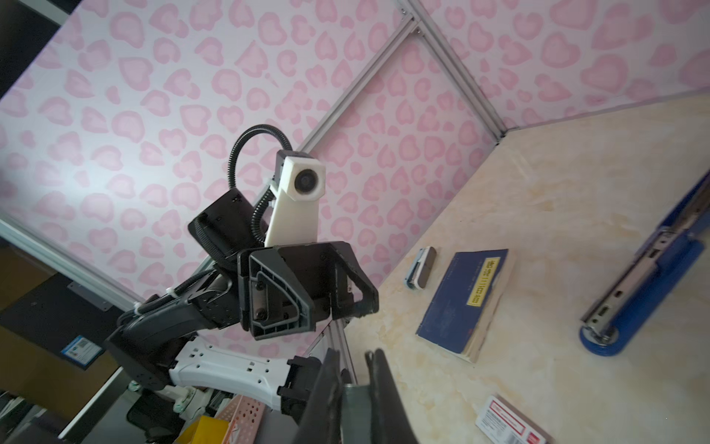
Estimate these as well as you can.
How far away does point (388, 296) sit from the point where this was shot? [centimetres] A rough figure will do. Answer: 64
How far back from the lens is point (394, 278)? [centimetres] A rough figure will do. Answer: 67
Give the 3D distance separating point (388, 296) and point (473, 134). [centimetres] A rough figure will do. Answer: 53
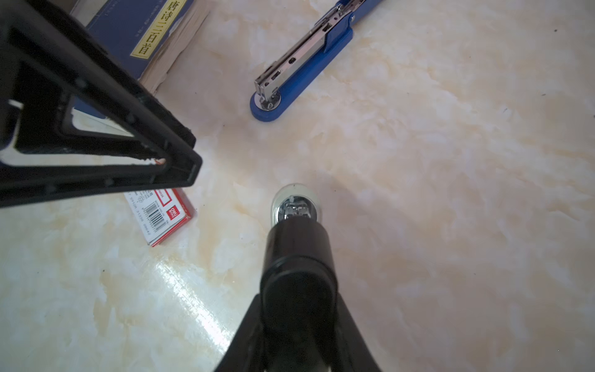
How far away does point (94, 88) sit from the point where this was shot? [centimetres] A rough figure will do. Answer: 7
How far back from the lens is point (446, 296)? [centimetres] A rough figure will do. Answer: 18
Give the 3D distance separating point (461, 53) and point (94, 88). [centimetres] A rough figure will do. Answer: 33
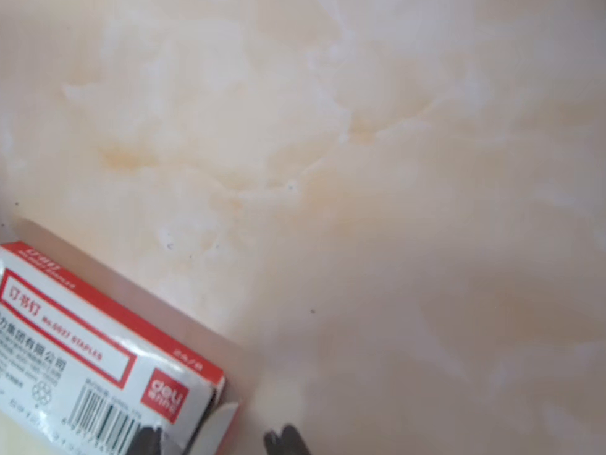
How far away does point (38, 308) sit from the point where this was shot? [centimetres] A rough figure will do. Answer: 10
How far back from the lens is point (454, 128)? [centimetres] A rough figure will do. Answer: 10
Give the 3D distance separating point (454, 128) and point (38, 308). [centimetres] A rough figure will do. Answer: 11
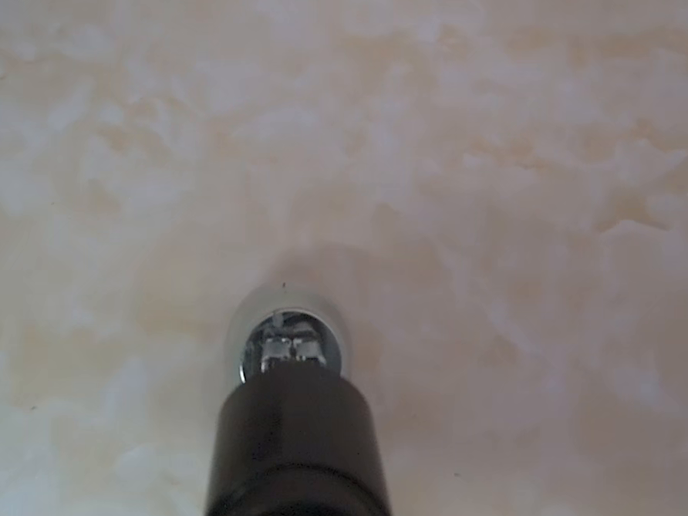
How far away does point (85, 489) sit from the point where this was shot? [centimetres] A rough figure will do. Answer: 15
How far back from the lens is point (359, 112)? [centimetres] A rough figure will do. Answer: 18
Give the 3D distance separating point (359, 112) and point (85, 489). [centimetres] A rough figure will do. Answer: 14
